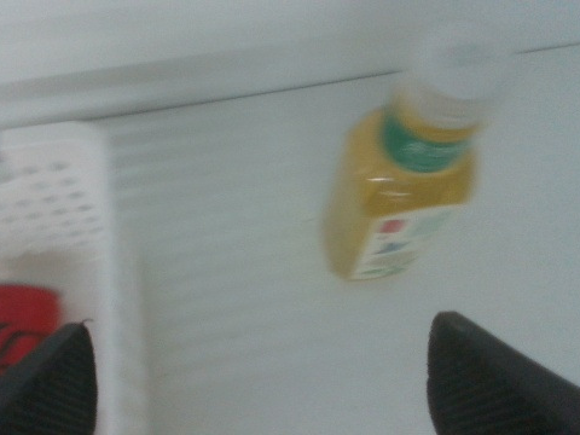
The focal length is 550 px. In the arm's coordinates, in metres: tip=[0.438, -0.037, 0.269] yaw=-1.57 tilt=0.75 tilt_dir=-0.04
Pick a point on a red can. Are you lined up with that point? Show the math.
Red can: at (3, 344)
Where the gripper would land if it went straight down: (244, 411)
Error right in the picture: about -0.134 m
Error up in the picture: about 0.035 m
Picture right, in the arm's axes = (cos(yaw), sin(yaw)) = (cos(-1.57), sin(-1.57)) = (0.001, -1.000)
Picture up, in the arm's axes = (-sin(yaw), cos(yaw)) = (1.000, 0.001)
Move = error right * picture right + error up * picture up = -0.134 * (0.001, -1.000) + 0.035 * (1.000, 0.001) = (0.035, 0.134) m
Target = tip + move = (0.438, -0.037) + (0.035, 0.134) = (0.473, 0.097) m
Length of the move = sqrt(0.035^2 + 0.134^2) = 0.138 m
Lined up (within 0.02 m)? 0.138 >= 0.02, so no
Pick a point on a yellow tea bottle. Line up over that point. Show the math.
Yellow tea bottle: at (407, 181)
Where the gripper would land if it went straight down: (244, 411)
Error right in the picture: about 0.077 m
Error up in the picture: about 0.095 m
Picture right, in the arm's axes = (cos(yaw), sin(yaw)) = (cos(-1.57), sin(-1.57)) = (0.001, -1.000)
Picture up, in the arm's axes = (-sin(yaw), cos(yaw)) = (1.000, 0.001)
Move = error right * picture right + error up * picture up = 0.077 * (0.001, -1.000) + 0.095 * (1.000, 0.001) = (0.095, -0.077) m
Target = tip + move = (0.438, -0.037) + (0.095, -0.077) = (0.533, -0.114) m
Length of the move = sqrt(0.095^2 + (-0.077)^2) = 0.122 m
Already lined up (within 0.02 m)? 0.122 >= 0.02, so no
